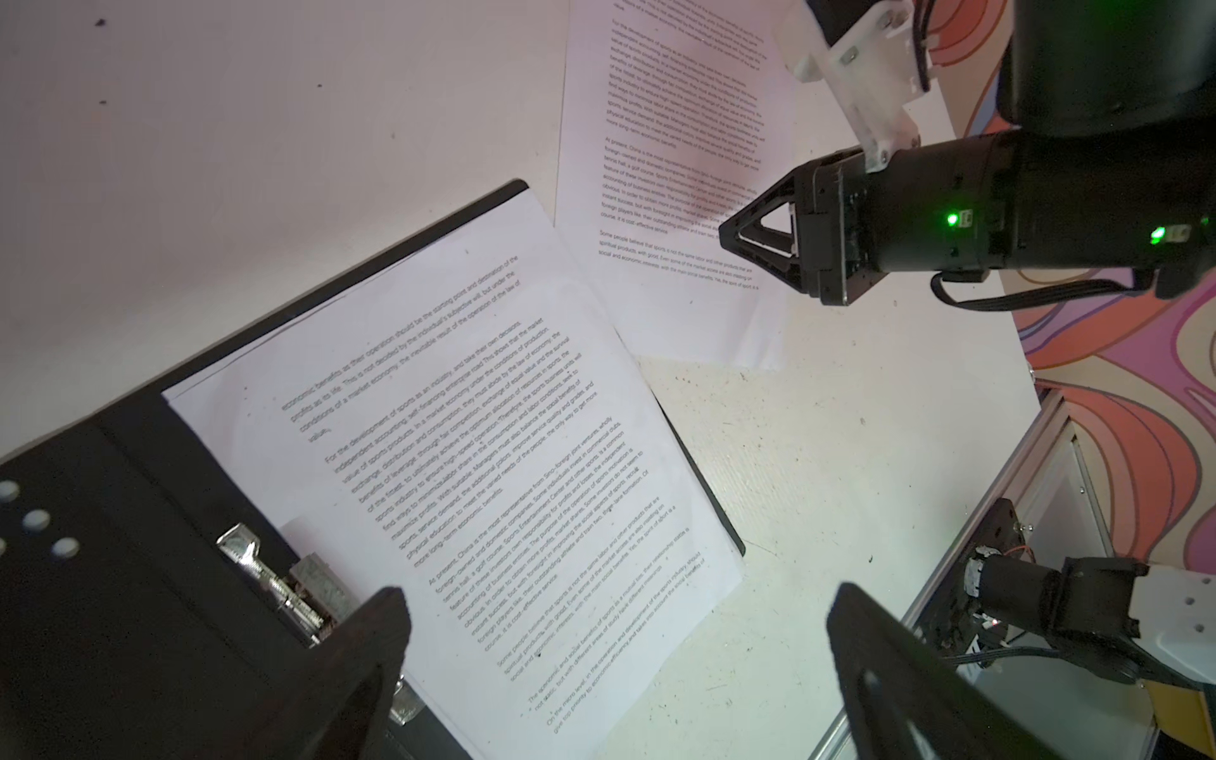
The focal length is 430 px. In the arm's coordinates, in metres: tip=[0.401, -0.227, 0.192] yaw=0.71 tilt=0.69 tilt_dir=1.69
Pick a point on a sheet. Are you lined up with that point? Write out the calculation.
Sheet: at (437, 429)
Spot straight below the gripper: (483, 493)
Offset right in the picture ≈ -0.028 m
Offset up in the picture ≈ 0.036 m
Picture right, in the arm's axes = (cos(yaw), sin(yaw)) = (cos(0.71), sin(0.71)) = (0.758, 0.652)
Picture up, in the arm's axes = (-sin(yaw), cos(yaw)) = (-0.652, 0.758)
Move = offset right · picture right + offset up · picture up = -0.028 · (0.758, 0.652) + 0.036 · (-0.652, 0.758) = (-0.045, 0.009) m
Goal = tip + move = (0.401, -0.227) + (-0.045, 0.009) = (0.356, -0.218) m
Distance to move = √((-0.045)² + 0.009²) = 0.046 m
Lined up (within 0.02 m)? 0.046 ≥ 0.02, so no
